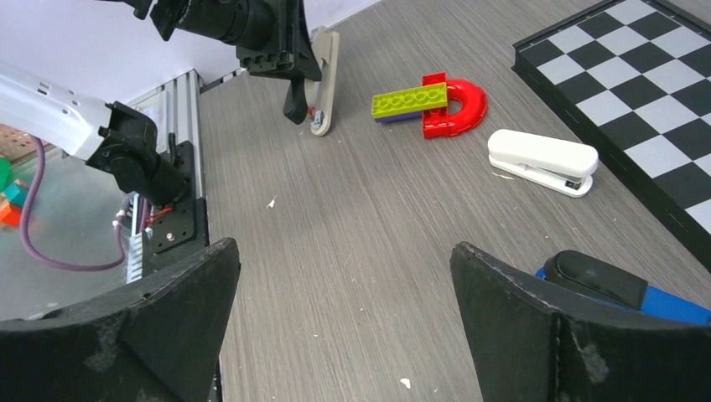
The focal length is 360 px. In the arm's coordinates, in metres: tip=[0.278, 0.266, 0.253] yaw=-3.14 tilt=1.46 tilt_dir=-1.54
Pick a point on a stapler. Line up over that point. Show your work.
Stapler: at (556, 162)
Where the gripper would land: (416, 357)
Error right in the picture ≈ 0.155 m
Error up in the picture ≈ 0.155 m
Picture right, in the arm's axes = (cos(yaw), sin(yaw)) = (cos(-3.14), sin(-3.14)) = (-1.000, -0.002)
Picture up, in the arm's axes = (-sin(yaw), cos(yaw)) = (0.002, -1.000)
Move = error right × picture right + error up × picture up = 0.155 × (-1.000, -0.002) + 0.155 × (0.002, -1.000) = (-0.155, -0.155) m
Target = tip + move = (0.278, 0.266) + (-0.155, -0.155) = (0.123, 0.111) m
Length of the move = √((-0.155)² + (-0.155)²) = 0.219 m
Lined up before the move (within 0.02 m)? 0.219 ≥ 0.02, so no
